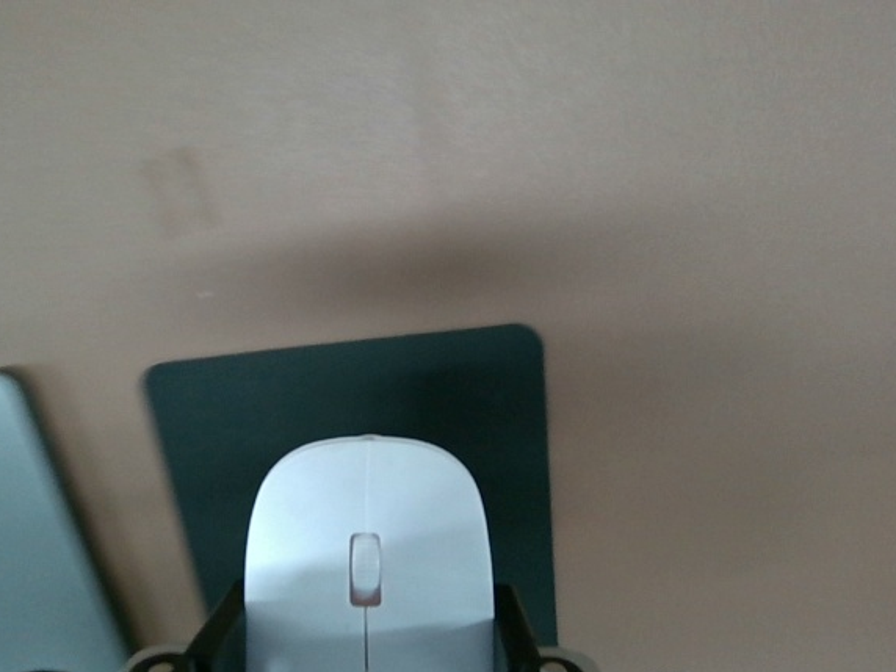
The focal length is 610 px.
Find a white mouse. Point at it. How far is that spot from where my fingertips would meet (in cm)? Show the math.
Where the fingertips would meet: at (372, 612), depth ≈ 16.4 cm
White mouse: at (368, 567), depth ≈ 13.7 cm
Ahead = object depth - fingertip depth = 13.7 - 16.4 = -2.7 cm
Right of the fingertips ≈ 0.1 cm
Down from the fingertips ≈ -2.0 cm
Total distance = √(ahead² + right² + down²) = √((-2.7)² + 0.1² + (-2.0)²) = 3.4 cm
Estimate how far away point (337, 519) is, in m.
0.139
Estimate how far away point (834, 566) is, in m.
0.271
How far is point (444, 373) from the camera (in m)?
0.244
